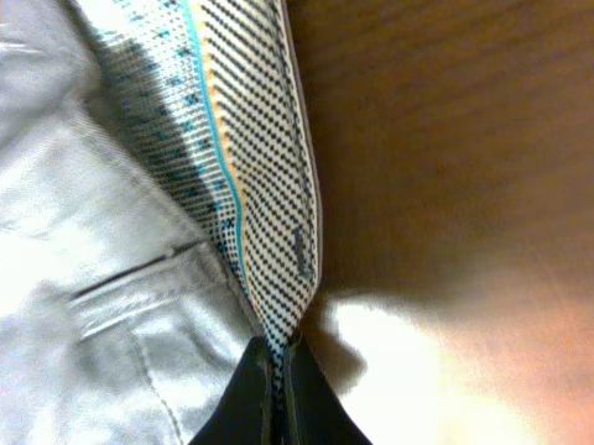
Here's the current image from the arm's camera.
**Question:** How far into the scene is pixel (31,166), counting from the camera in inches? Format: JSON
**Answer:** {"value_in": 4.2}

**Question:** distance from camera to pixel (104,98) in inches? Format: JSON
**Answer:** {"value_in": 3.9}

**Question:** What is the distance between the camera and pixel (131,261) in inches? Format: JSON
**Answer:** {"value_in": 4.3}

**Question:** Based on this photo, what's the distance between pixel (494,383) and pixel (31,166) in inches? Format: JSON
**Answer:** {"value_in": 5.3}

